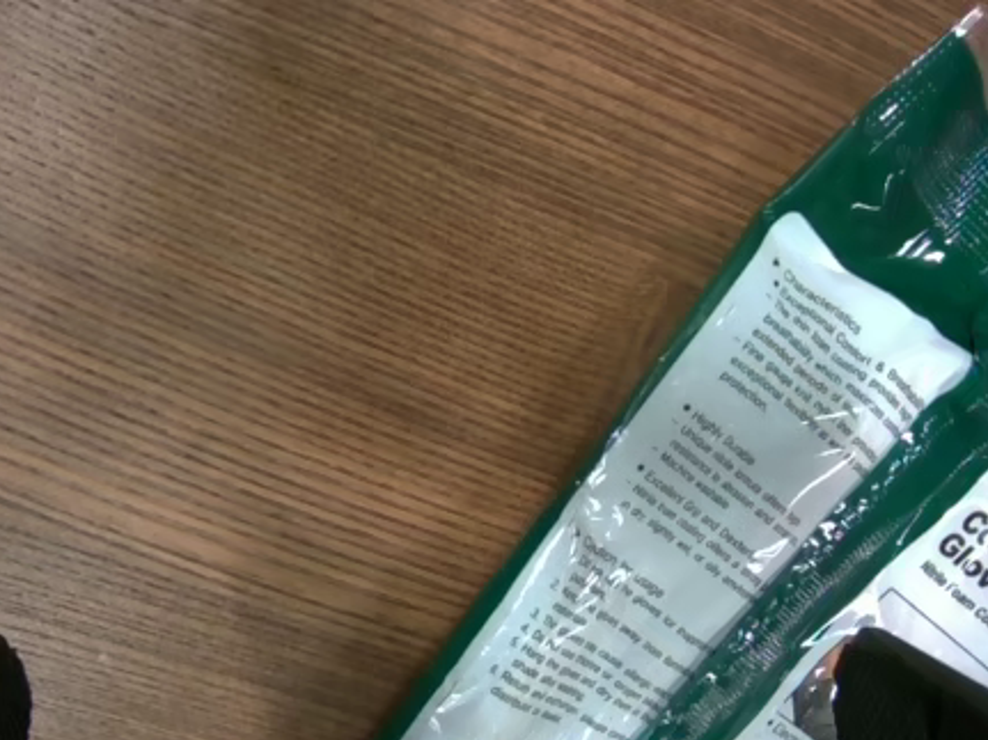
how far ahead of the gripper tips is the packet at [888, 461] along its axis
Around 6.4 cm forward.
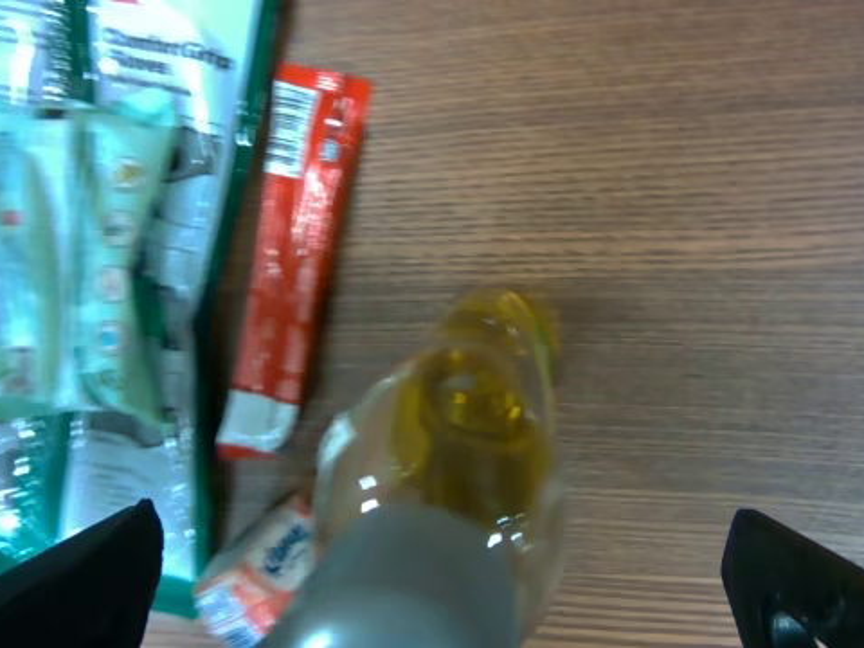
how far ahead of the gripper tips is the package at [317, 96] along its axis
Around 14.9 cm forward.
